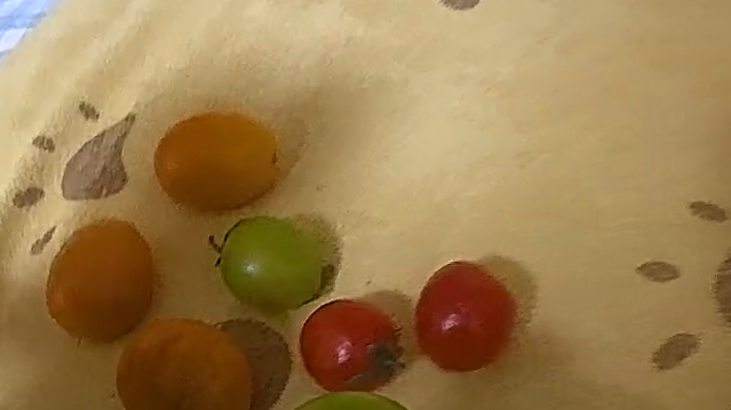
What does the smaller green fruit at (271, 259) measure across?
A. 5 centimetres
B. 8 centimetres
C. 14 centimetres
D. 3 centimetres
D
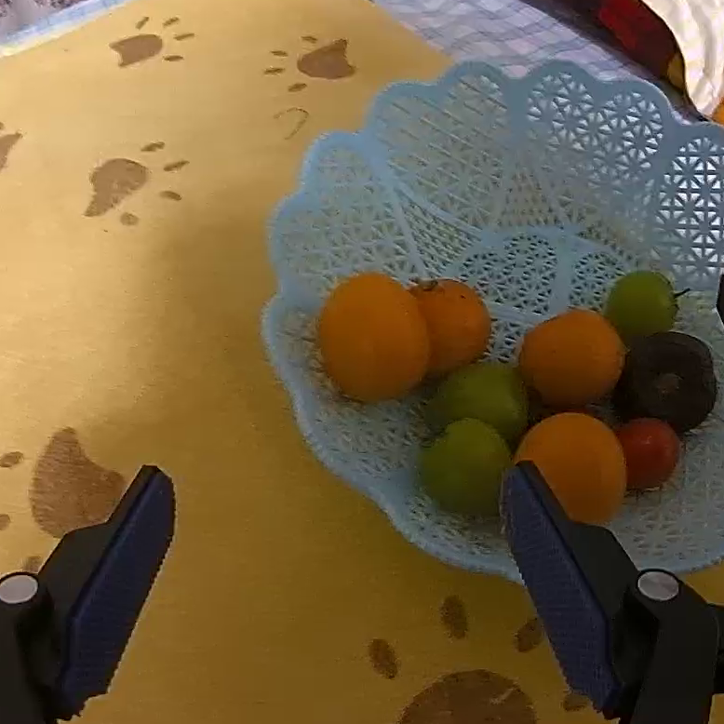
What does the orange at (371, 328) measure across?
A. 7 centimetres
B. 3 centimetres
B
